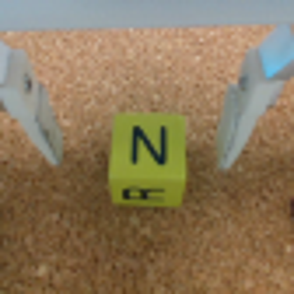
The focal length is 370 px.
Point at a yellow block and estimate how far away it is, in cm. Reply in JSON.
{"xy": [148, 166], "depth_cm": 16.3}
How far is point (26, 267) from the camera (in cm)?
17.4
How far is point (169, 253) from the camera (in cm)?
17.7
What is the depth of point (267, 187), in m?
0.195
